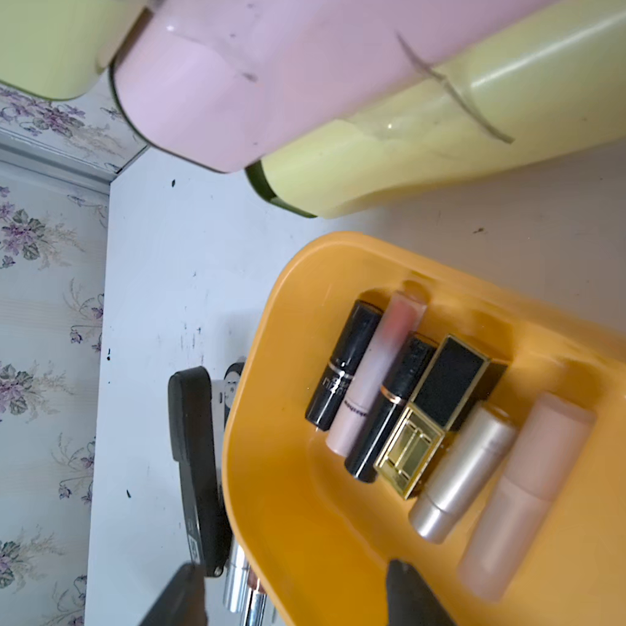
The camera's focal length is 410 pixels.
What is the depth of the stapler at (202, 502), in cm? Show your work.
Actual span ≈ 14.6 cm
Edge pixels: (185, 370), (212, 576)
Span in the image = √((212 − 185)² + (576 − 370)²) = 208 px
Depth = focal length × actual span / span in the image = 410 × 14.6 / 208 = 28.8 cm
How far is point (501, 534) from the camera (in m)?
0.166
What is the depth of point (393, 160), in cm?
17.4
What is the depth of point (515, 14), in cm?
10.7
